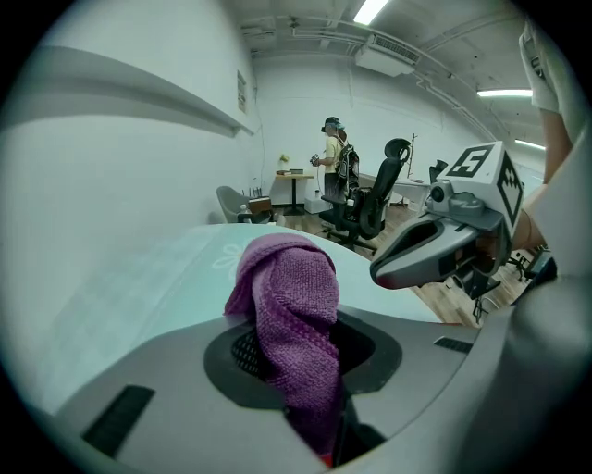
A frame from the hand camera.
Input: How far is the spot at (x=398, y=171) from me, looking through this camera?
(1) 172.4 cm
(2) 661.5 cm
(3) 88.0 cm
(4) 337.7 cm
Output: (3) 88.0 cm
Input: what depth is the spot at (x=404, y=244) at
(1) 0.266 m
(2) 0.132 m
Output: (2) 0.132 m
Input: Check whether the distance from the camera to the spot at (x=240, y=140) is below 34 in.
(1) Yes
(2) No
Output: (2) No
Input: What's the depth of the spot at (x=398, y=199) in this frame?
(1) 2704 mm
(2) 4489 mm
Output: (1) 2704 mm
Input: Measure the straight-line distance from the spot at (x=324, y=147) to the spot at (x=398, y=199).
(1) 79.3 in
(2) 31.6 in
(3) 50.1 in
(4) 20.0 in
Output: (1) 79.3 in
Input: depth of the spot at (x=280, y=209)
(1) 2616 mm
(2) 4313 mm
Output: (1) 2616 mm
